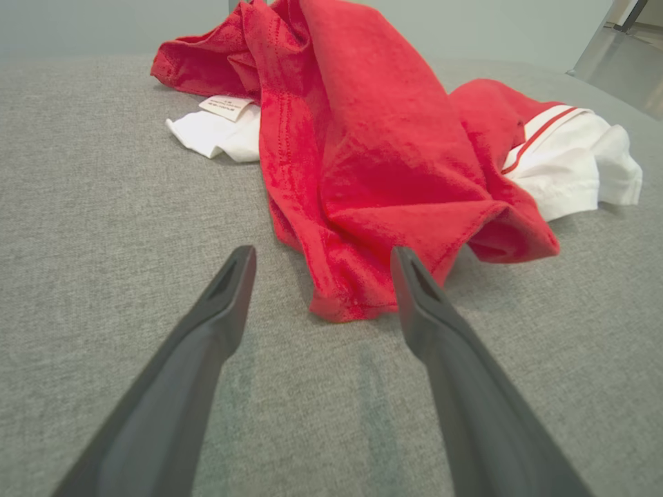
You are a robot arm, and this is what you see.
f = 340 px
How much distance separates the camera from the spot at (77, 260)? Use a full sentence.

From the lens, the spot at (77, 260) is about 13.5 centimeters away.

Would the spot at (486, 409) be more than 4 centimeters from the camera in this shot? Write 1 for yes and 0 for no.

1

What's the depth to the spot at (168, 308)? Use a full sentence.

The camera sees the spot at (168, 308) at a depth of 13.0 centimeters.

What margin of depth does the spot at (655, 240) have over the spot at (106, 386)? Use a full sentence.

Relative to the camera, the spot at (655, 240) is deeper than the spot at (106, 386) by 12.6 centimeters.

